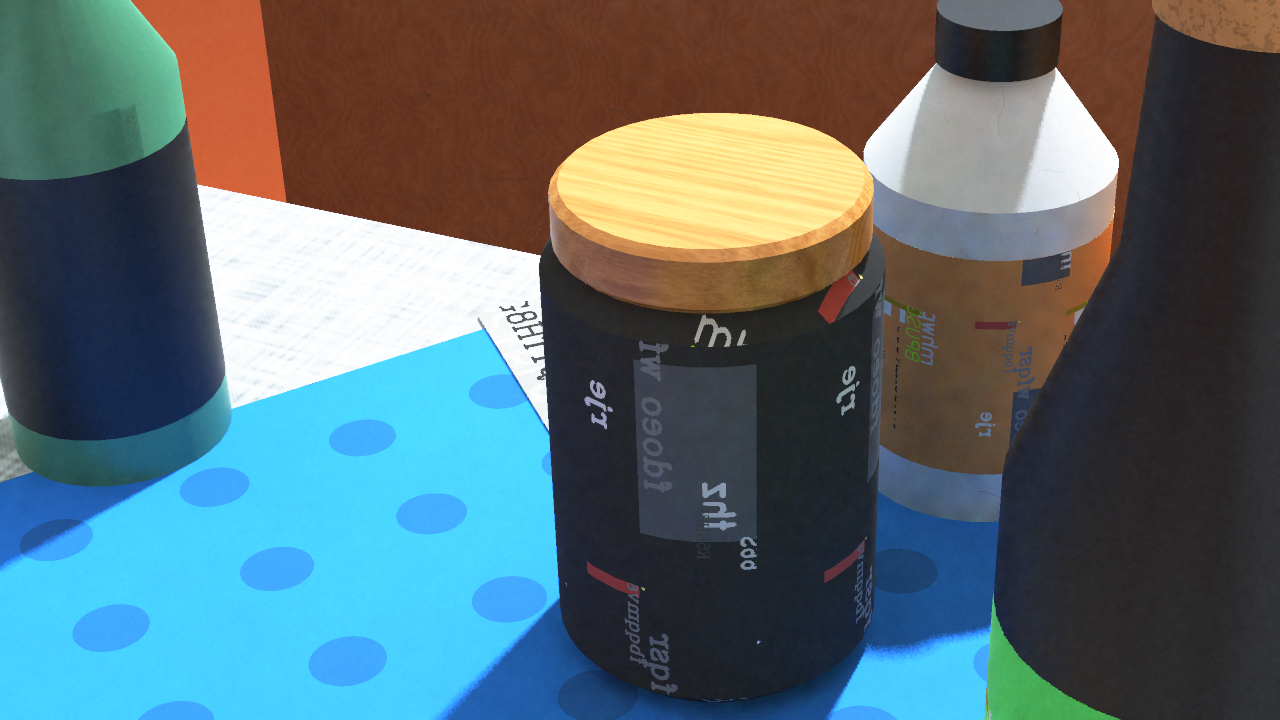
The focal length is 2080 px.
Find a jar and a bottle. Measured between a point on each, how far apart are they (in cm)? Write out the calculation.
Jar: pixel (714, 401), depth ≈ 43.3 cm
Bottle: pixel (982, 248), depth ≈ 49.9 cm
Gap in the image plane ≈ 7.5 cm
Depth gap = 49.9 − 43.3 = 6.6 cm
Distance = √(gap in the image plane² + depth gap²) = √(7.5² + 6.6²) = 10.0 cm
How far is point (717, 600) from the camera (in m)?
0.46
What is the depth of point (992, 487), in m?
0.53
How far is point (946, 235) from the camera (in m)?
0.50
